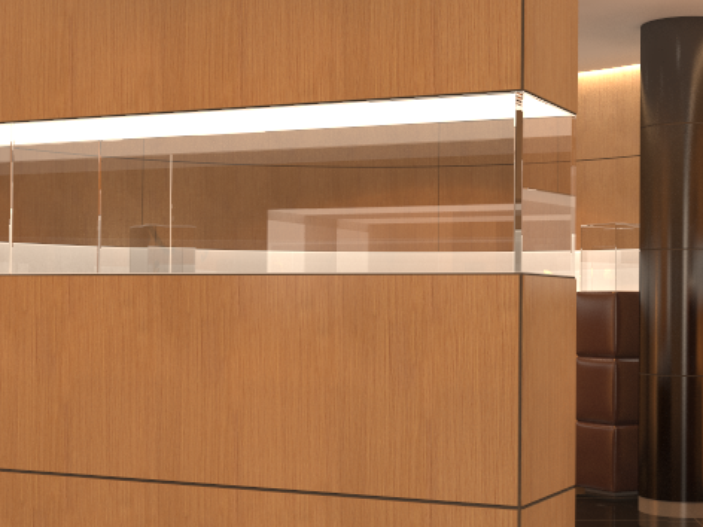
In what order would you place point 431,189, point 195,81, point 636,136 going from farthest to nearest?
point 636,136, point 195,81, point 431,189

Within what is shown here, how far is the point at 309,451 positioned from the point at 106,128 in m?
0.99

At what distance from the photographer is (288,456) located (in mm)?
3135

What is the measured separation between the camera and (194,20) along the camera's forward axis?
10.8ft

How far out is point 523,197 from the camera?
2908 millimetres

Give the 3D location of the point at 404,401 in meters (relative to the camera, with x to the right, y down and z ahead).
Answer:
(0.12, 0.31, 3.00)

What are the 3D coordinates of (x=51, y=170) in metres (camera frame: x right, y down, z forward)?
(-0.78, -0.24, 3.48)

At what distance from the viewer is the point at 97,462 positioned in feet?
11.1

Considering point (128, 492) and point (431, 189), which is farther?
point (128, 492)

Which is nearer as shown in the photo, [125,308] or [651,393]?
[125,308]

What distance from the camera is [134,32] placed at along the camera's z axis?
3.37 meters

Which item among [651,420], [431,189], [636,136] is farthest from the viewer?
[636,136]

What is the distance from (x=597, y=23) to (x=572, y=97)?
5944 millimetres

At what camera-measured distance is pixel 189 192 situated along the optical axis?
3289mm

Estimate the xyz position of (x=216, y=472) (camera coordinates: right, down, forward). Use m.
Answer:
(-0.33, 0.51, 3.22)

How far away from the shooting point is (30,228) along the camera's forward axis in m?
3.51

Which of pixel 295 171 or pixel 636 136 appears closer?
pixel 295 171

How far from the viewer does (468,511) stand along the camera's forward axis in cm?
292

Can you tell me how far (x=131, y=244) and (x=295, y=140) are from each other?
0.53 metres

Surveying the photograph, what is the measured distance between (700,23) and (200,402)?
20.8 ft

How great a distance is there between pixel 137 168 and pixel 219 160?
0.79 feet

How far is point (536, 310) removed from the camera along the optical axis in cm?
297

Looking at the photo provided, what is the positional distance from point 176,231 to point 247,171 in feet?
0.81
